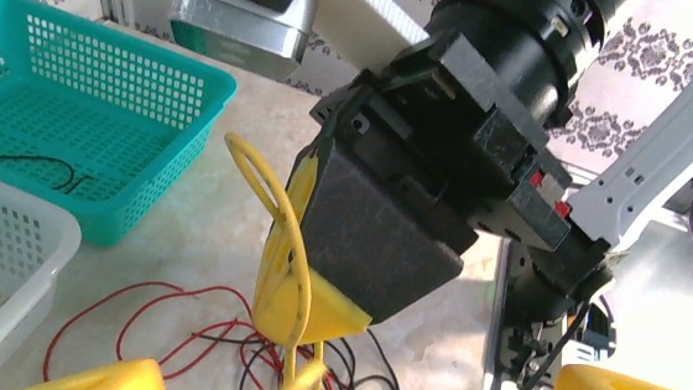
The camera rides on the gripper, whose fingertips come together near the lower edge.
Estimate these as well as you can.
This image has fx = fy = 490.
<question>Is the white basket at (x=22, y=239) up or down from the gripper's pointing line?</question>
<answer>down</answer>
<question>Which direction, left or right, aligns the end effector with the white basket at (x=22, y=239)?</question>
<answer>left</answer>
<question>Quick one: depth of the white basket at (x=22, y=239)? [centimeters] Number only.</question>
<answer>42.5</answer>
